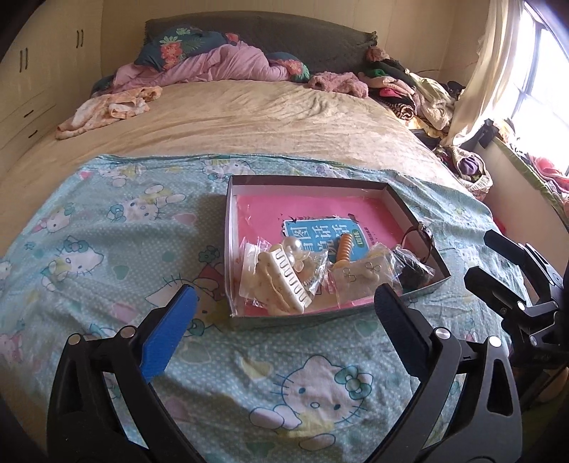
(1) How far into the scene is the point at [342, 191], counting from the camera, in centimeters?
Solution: 38.7 cm.
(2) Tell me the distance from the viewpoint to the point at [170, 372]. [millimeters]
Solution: The depth is 156 mm.
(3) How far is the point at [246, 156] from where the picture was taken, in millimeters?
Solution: It's 435 mm away.
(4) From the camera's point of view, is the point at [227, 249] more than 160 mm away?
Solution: yep
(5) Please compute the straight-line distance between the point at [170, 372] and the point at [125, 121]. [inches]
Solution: Roughly 32.6 in.
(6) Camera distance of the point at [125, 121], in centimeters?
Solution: That's 58.1 cm.
